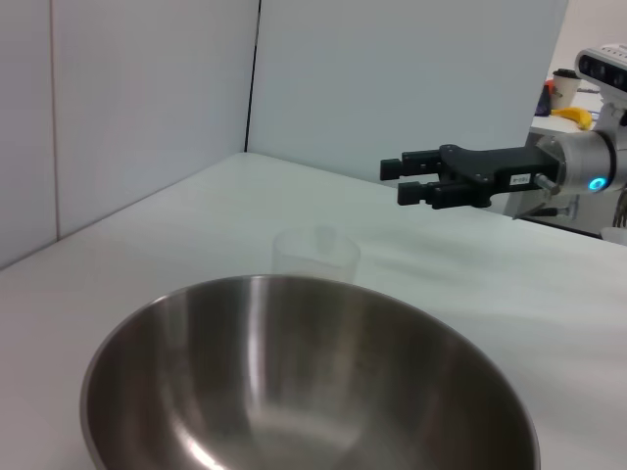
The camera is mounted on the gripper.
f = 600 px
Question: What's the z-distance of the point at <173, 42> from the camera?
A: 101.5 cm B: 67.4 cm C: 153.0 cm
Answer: B

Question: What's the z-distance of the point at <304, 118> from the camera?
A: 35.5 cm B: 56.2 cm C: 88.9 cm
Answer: C

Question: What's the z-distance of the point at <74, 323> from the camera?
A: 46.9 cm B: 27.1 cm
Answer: A

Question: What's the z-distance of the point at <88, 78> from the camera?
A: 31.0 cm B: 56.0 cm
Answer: B

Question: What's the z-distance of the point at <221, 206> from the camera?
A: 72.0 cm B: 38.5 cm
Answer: A

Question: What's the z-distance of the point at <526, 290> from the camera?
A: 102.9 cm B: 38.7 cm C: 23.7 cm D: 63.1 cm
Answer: D

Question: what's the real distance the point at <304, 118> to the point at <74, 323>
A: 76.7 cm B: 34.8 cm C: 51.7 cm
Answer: C

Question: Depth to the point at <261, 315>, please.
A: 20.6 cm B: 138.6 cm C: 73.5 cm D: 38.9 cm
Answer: D

